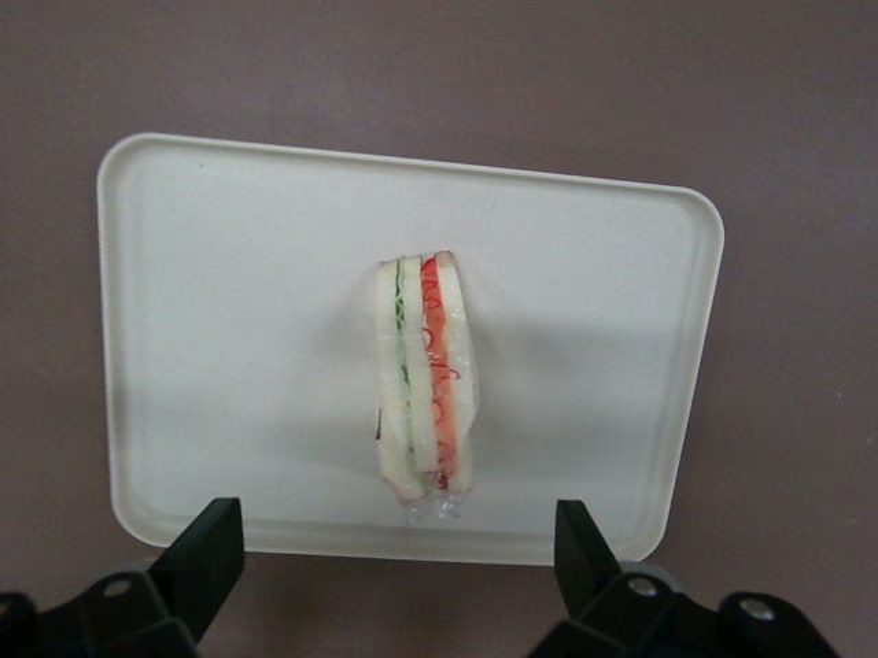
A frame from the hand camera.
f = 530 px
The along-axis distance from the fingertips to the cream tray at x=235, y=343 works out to 0.18 m.
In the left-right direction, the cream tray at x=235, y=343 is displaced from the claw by 0.12 m to the left.
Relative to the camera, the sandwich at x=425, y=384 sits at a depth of 0.28 m.
